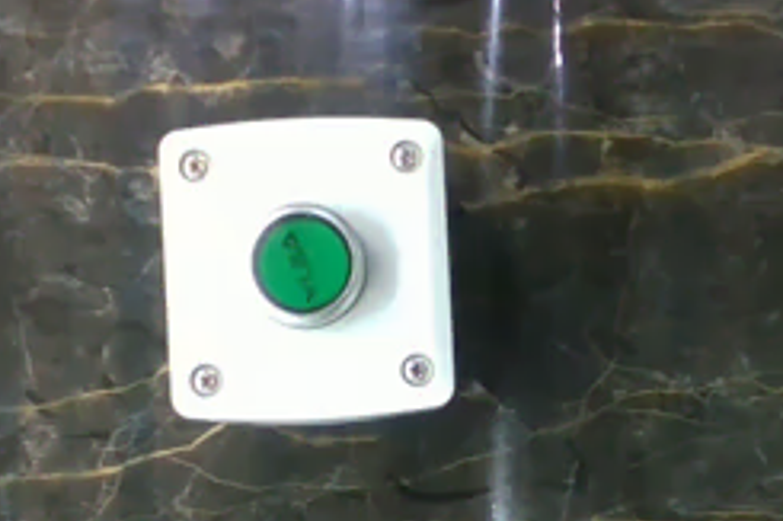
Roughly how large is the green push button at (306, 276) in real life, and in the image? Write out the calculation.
Physical size ≈ 2.6 cm
Opposite edges: (306, 212), (306, 324)
Size in pixels = 324 - 212 = 112 px
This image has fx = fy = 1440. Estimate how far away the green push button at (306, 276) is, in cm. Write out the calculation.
Depth = focal length * physical size / size in pixels = 1440 * 2.6 / 112 = 33.4 cm
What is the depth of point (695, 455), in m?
0.421
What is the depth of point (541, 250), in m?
0.422
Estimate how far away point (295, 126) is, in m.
0.349
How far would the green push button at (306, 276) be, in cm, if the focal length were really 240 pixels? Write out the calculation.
Depth = focal length * physical size / size in pixels = 240 * 2.6 / 112 = 5.6 cm
